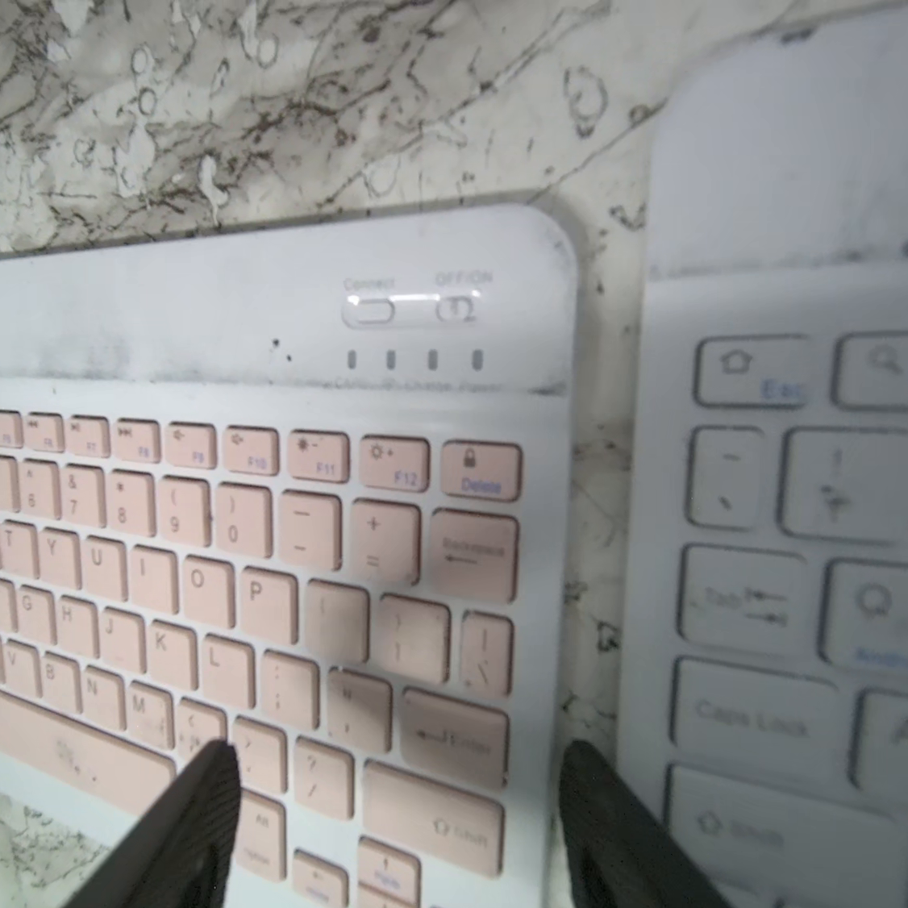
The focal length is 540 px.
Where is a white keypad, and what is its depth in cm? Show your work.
Position in the image: (851, 495)
Edges: (850, 539), (854, 431)
Apparent size = √((854 - 850)² + (539 - 431)²) = 108 px
True size ≈ 1.5 cm
Distance from the camera = focal length · true size / apparent size = 540 · 1.5 / 108 = 7.5 cm
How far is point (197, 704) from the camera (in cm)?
13.6
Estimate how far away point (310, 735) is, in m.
0.124
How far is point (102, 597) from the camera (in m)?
0.145
